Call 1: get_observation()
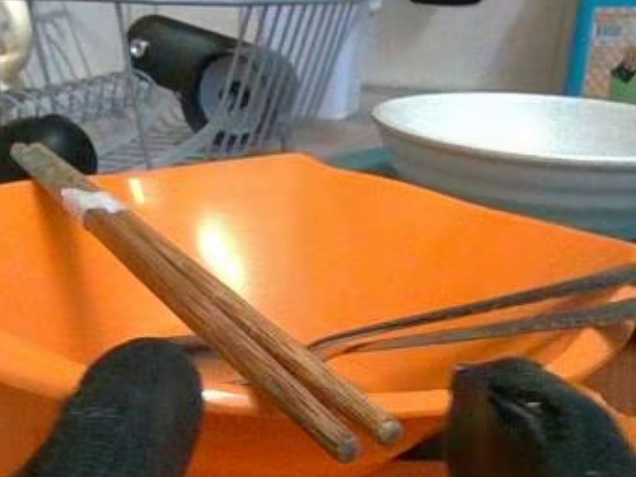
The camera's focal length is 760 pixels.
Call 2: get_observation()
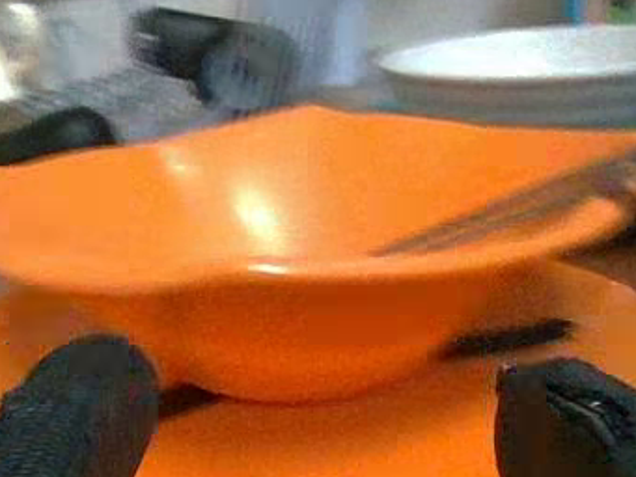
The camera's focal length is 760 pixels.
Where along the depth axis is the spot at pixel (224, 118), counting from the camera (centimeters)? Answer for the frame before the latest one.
51.4 cm
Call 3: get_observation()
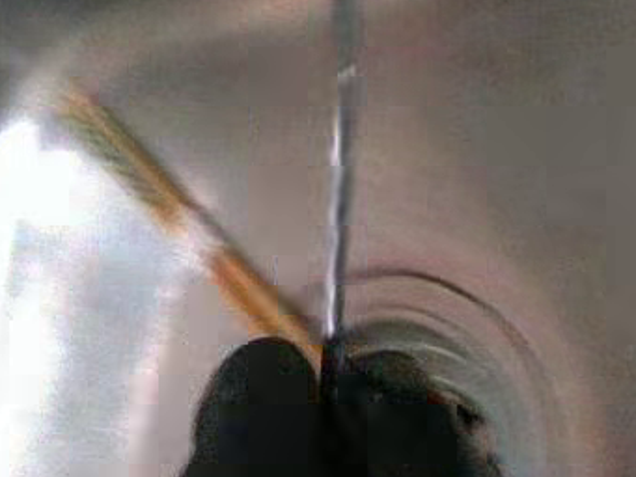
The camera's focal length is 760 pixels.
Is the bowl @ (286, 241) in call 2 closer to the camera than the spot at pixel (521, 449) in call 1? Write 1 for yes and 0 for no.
0
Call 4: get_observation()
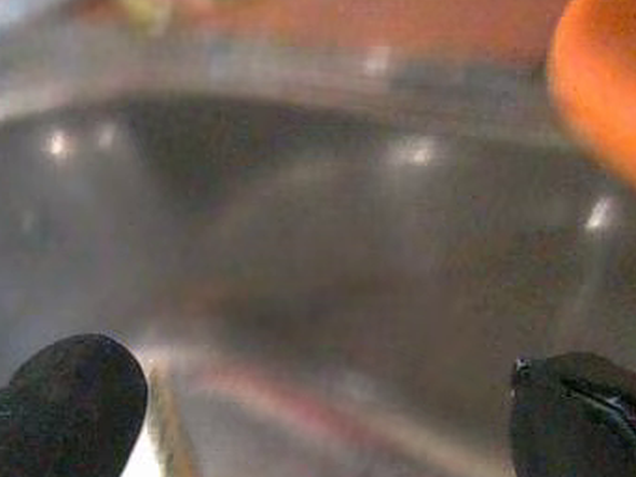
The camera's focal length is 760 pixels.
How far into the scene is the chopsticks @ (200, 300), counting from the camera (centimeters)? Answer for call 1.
14.5 cm
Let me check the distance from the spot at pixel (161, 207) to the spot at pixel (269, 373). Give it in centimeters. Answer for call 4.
9.3 cm
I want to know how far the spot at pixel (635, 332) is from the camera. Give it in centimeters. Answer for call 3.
20.6 cm
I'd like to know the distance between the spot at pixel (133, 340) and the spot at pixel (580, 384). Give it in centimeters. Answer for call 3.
14.8 cm
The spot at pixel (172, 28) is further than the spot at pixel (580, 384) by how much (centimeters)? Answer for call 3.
6.3 cm
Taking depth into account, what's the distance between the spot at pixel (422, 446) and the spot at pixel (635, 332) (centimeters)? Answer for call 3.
15.2 cm
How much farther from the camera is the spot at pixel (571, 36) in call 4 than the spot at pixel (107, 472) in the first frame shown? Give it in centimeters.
15.4 cm
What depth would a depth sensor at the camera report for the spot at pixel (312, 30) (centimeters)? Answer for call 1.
58.6 cm
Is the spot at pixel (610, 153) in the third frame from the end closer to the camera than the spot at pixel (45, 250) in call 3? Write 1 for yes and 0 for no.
1
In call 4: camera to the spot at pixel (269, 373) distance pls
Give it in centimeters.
34.8 cm
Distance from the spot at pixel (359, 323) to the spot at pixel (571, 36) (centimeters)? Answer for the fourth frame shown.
14.2 cm
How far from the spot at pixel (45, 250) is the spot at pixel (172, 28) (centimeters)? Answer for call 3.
9.7 cm
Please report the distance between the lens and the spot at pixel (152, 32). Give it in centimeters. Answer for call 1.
59.7 cm
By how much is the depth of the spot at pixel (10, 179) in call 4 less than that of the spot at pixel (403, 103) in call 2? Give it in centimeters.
8.2 cm
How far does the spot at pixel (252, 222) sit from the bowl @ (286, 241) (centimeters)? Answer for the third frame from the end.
1.6 cm
